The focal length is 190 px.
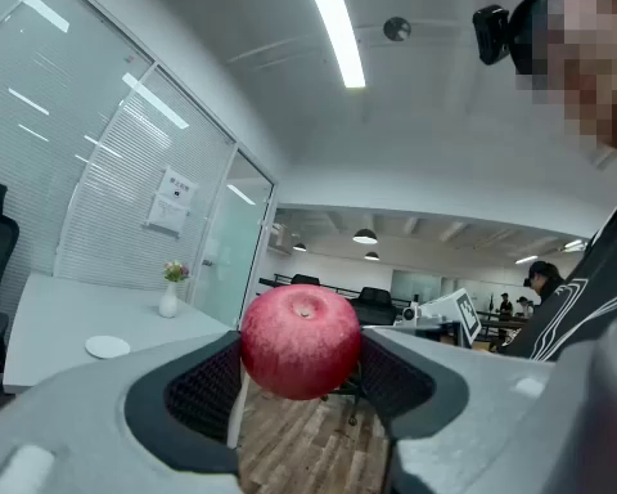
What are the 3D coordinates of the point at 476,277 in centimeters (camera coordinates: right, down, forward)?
(546.2, 104.3, 517.1)

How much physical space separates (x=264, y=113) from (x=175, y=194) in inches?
67.22

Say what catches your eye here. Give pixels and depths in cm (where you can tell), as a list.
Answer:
- plate (108,346)
- apple (301,340): 8.4 cm

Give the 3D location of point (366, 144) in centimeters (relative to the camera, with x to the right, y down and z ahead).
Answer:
(87.5, -151.8, 260.5)

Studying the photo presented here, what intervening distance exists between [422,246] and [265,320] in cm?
704.3

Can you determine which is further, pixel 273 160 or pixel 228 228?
pixel 273 160

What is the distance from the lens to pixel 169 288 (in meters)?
0.939

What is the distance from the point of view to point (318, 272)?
6.666 m

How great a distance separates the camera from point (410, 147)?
235.2 cm

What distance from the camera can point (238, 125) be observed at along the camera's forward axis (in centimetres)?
191.9

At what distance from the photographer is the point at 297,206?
2801 mm

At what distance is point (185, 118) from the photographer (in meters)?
1.342

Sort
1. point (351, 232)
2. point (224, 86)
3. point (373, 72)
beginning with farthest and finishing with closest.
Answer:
1. point (351, 232)
2. point (373, 72)
3. point (224, 86)

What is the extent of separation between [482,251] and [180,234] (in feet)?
26.048

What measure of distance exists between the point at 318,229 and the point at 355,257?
5.537 ft

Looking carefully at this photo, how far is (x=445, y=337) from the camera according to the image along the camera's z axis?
0.621 feet

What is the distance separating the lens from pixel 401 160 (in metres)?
2.356

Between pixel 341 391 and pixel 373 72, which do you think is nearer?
pixel 341 391
